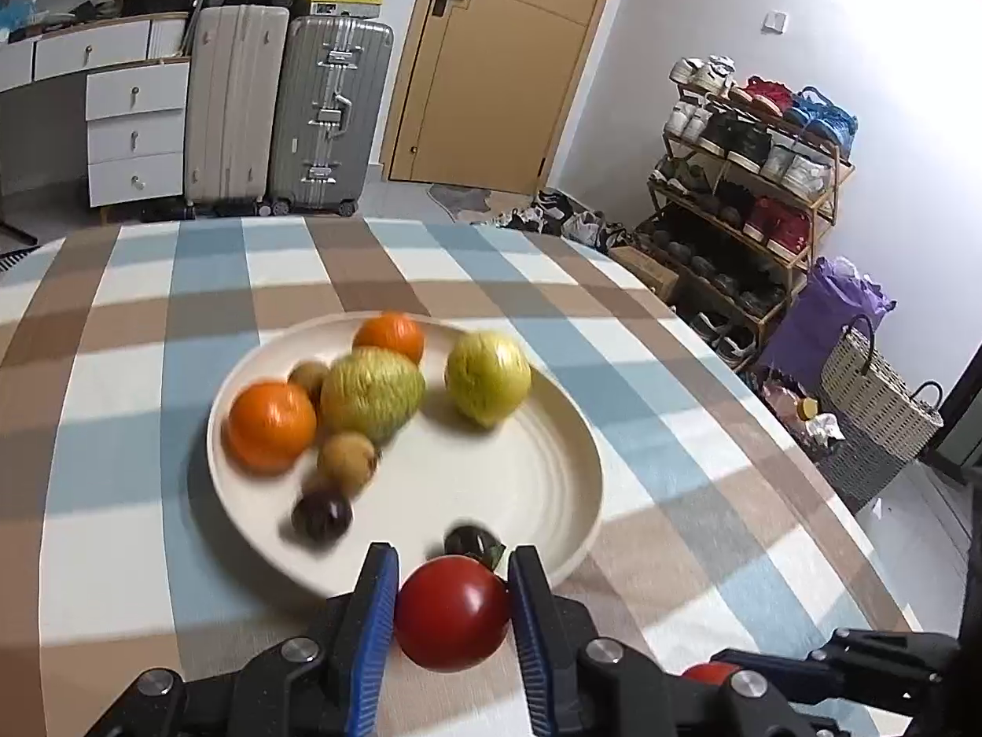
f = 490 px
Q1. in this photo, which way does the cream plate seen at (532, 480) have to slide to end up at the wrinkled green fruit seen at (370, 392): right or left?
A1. left

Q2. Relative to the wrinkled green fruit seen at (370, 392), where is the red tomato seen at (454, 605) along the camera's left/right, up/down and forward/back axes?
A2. 3.8 centimeters to the right, then 6.0 centimeters down, then 10.9 centimeters back

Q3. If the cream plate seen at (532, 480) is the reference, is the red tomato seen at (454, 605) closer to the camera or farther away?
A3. closer

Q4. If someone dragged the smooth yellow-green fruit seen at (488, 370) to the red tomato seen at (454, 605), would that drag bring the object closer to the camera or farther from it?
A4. closer

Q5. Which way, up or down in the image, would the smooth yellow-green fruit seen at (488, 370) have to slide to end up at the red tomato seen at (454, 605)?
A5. down

